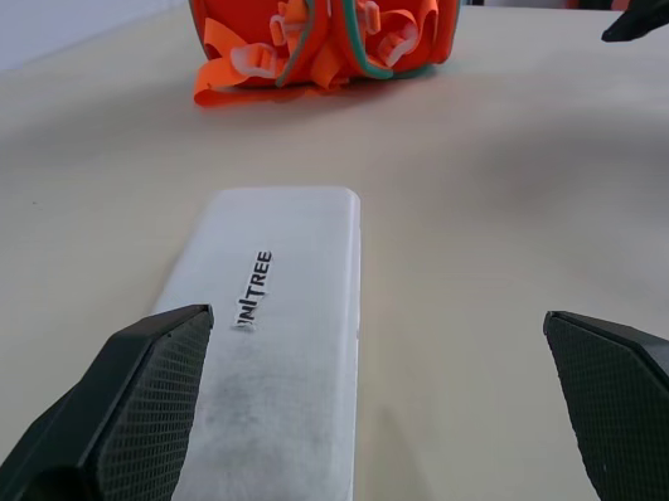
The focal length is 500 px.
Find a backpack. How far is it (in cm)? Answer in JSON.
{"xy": [279, 38], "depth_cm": 37.8}
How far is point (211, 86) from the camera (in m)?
0.406
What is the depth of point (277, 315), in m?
0.154
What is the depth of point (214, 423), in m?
0.123
